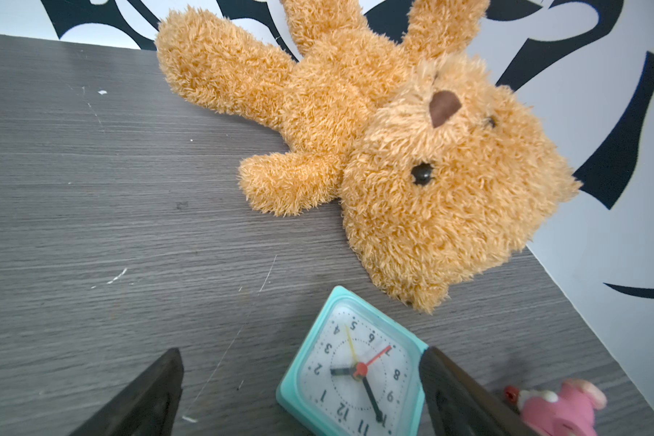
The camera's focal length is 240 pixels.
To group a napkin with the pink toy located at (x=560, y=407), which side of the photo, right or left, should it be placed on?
Right.
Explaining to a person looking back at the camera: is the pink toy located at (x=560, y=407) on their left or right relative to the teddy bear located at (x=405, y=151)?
Left.
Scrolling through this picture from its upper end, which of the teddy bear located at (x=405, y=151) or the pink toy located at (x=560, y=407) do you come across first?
The teddy bear.
